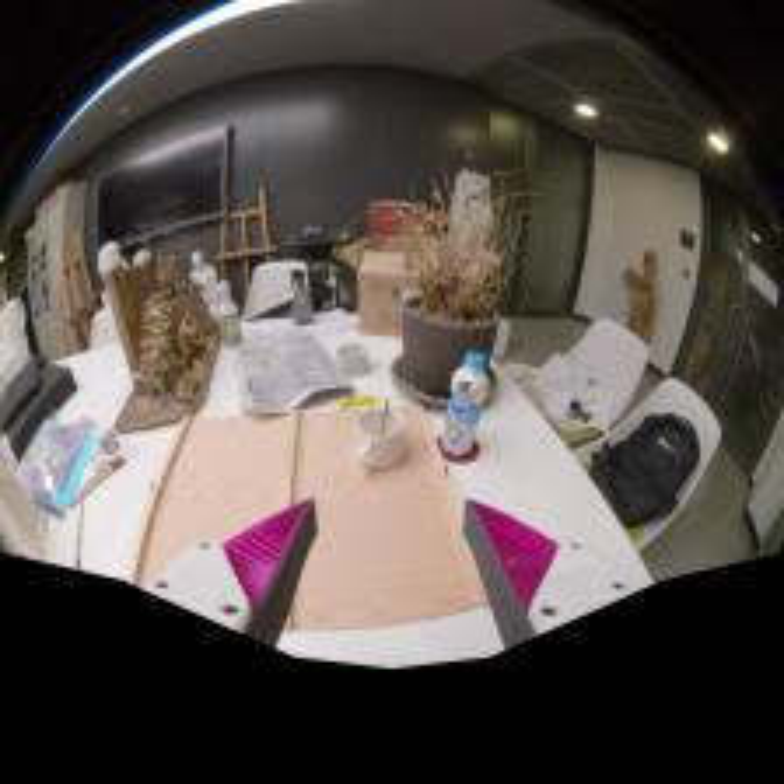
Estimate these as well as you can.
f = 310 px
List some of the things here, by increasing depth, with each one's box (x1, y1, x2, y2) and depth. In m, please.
1. wooden board: [136, 406, 486, 630], 0.408 m
2. plastic water bottle: [441, 350, 490, 458], 0.488 m
3. white mug: [357, 410, 406, 469], 0.509 m
4. bronze sculpture: [105, 259, 220, 434], 0.656 m
5. newspaper: [238, 332, 354, 413], 0.791 m
6. cardboard box: [357, 252, 413, 336], 0.904 m
7. white chair: [564, 318, 651, 424], 1.175 m
8. white chair: [242, 259, 308, 322], 1.769 m
9. wooden easel: [217, 189, 276, 294], 2.135 m

